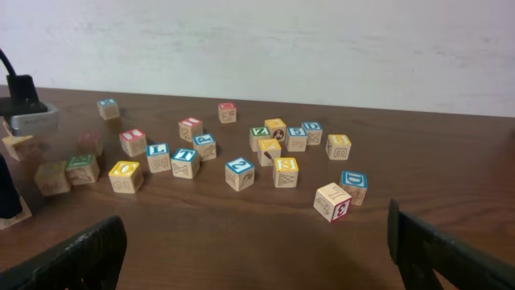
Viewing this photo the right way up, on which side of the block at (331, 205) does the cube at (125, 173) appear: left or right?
left
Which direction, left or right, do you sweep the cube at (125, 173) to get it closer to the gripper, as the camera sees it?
right
